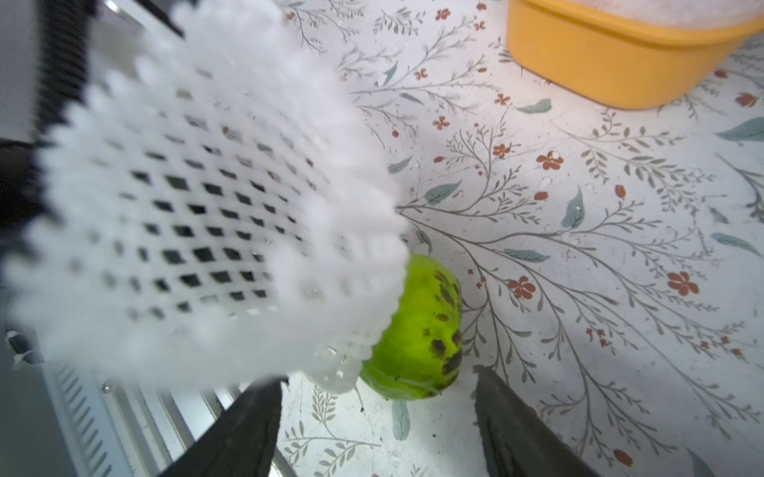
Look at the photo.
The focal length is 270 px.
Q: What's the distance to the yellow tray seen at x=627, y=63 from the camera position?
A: The camera is 17.2 centimetres from the yellow tray.
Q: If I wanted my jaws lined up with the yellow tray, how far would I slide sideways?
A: 15.9 centimetres to the right.
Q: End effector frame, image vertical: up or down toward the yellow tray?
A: Up in the wrist-cam view.
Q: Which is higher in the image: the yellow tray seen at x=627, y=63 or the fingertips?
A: The yellow tray seen at x=627, y=63 is higher in the image.
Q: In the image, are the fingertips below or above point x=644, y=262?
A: In the image, the fingertips are below point x=644, y=262.
